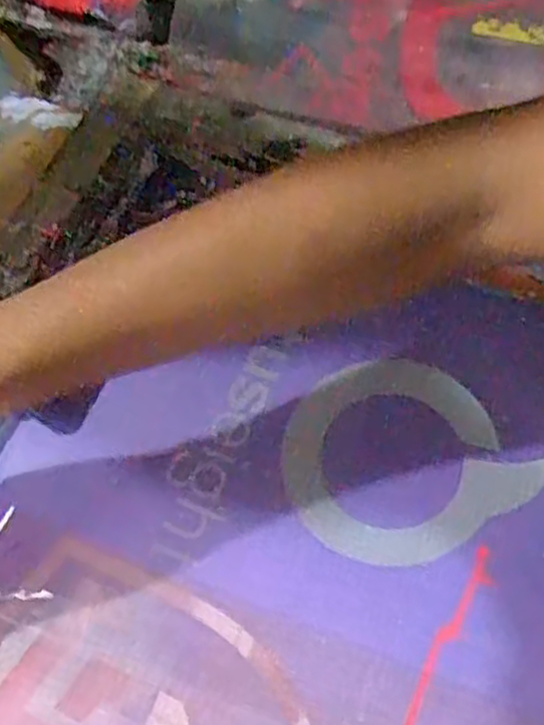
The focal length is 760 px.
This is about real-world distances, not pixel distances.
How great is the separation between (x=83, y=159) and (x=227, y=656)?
1.120 ft

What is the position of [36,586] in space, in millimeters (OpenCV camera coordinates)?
(-130, 124, 424)

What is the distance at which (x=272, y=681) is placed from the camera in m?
0.390

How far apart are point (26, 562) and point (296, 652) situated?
6.38 inches

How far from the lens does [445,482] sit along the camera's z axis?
0.420 meters

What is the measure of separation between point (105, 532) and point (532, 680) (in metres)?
0.238

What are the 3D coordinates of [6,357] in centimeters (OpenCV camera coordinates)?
(-11.2, -0.2, 32.1)

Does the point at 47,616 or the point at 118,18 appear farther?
the point at 118,18

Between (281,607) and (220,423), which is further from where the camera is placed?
(220,423)

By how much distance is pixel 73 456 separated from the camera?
0.463 meters

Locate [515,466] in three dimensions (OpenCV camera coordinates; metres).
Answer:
(0.133, 0.057, 0.419)

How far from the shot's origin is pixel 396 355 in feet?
1.484

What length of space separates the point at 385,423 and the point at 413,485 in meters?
0.038

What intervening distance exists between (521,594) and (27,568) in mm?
270

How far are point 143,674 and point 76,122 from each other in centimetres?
36.9

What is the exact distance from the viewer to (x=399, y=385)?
445 millimetres

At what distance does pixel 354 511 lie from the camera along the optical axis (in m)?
0.420

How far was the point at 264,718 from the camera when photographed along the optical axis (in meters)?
0.383

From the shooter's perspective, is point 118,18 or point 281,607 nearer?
point 281,607

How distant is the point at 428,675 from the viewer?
0.381m

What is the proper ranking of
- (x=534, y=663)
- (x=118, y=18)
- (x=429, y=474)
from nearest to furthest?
1. (x=534, y=663)
2. (x=429, y=474)
3. (x=118, y=18)

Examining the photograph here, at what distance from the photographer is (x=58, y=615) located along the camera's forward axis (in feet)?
1.362

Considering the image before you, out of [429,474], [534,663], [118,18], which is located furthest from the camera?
[118,18]
